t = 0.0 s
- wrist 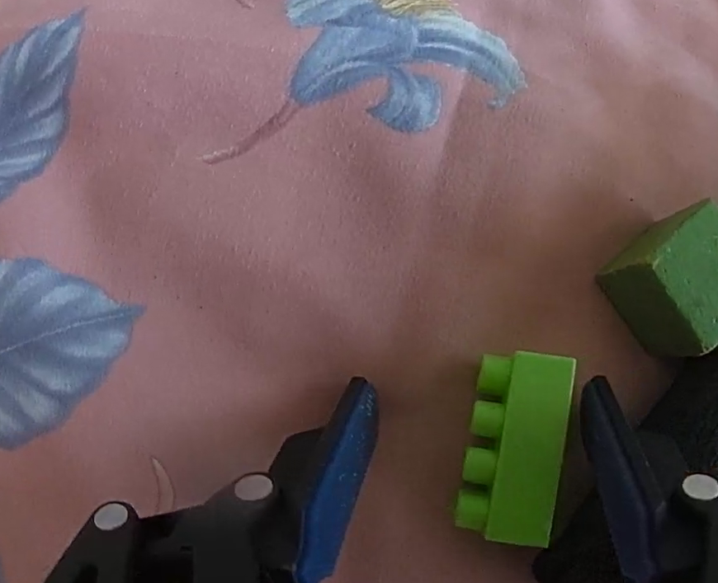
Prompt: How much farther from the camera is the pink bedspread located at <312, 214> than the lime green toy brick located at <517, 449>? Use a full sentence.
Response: Depth-wise, the pink bedspread located at <312, 214> exceeds the lime green toy brick located at <517, 449> by 0.023 meters.

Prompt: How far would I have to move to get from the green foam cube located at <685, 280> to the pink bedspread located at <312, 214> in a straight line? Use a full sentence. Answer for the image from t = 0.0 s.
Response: The 3D distance between the green foam cube located at <685, 280> and the pink bedspread located at <312, 214> comes to 0.089 meters.

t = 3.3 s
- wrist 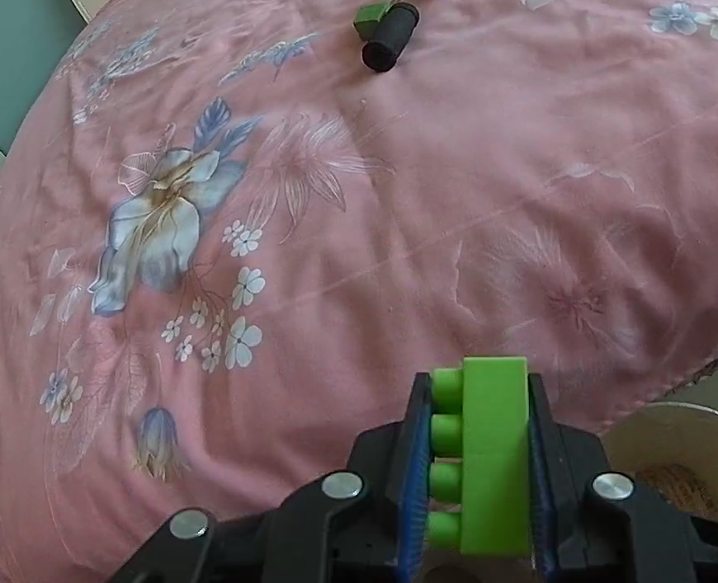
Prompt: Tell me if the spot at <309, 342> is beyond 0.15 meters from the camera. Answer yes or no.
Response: yes

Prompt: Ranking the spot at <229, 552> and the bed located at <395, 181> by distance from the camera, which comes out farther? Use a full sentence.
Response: In terms of distance to the camera, between the spot at <229, 552> and the bed located at <395, 181> the larger belongs to the bed located at <395, 181>.

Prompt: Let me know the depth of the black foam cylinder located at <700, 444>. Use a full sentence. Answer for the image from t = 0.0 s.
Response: From where the picture was taken, the black foam cylinder located at <700, 444> is about 0.090 meters away.

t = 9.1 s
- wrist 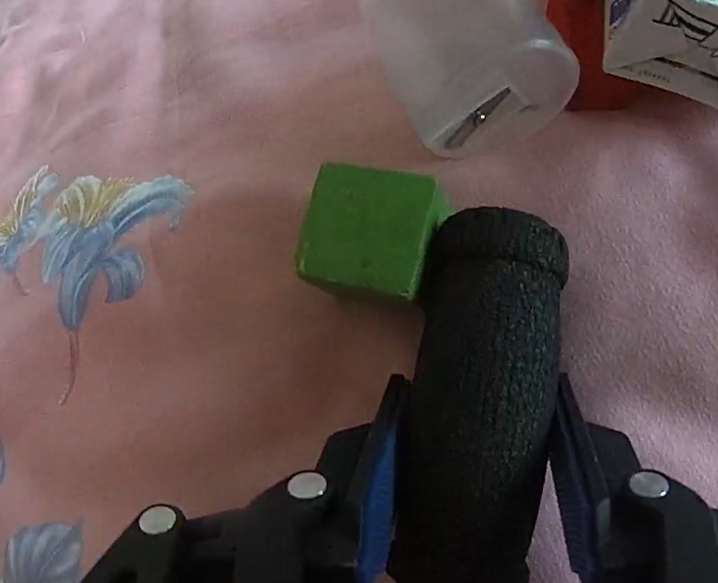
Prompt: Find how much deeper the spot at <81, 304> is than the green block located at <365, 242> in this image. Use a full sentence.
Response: Along the viewing axis, the spot at <81, 304> lies beyond the green block located at <365, 242> by 0.046 meters.

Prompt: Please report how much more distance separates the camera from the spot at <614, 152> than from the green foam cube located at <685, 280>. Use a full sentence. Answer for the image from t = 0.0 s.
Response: The depth offset of the spot at <614, 152> relative to the green foam cube located at <685, 280> is 0.027 meters.

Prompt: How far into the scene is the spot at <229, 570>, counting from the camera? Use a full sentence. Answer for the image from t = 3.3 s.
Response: The z-distance from the camera to the spot at <229, 570> is 0.070 meters.

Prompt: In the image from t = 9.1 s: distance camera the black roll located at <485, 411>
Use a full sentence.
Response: The black roll located at <485, 411> appears at a camera distance of 0.093 meters.

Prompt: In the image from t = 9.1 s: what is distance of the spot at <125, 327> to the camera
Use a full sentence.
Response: From where the picture was taken, the spot at <125, 327> is about 0.150 meters away.

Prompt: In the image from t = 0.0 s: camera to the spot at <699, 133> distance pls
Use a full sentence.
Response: The distance between the lens and the spot at <699, 133> is 0.131 meters.

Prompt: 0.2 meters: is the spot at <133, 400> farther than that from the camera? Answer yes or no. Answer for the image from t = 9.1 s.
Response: no

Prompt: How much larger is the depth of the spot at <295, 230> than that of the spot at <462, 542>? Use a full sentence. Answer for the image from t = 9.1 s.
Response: Depth-wise, the spot at <295, 230> exceeds the spot at <462, 542> by 0.058 meters.

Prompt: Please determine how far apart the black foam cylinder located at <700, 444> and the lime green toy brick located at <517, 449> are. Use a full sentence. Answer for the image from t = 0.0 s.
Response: The black foam cylinder located at <700, 444> and the lime green toy brick located at <517, 449> sit about 0.044 meters from each other.

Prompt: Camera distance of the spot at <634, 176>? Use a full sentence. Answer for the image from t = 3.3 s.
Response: Seen from the camera, the spot at <634, 176> lies at a depth of 0.252 meters.

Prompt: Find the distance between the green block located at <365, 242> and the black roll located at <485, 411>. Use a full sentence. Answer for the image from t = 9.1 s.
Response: The green block located at <365, 242> and the black roll located at <485, 411> sit about 0.046 meters from each other.

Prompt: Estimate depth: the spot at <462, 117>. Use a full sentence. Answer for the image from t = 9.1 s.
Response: From where the picture was taken, the spot at <462, 117> is about 0.123 meters away.

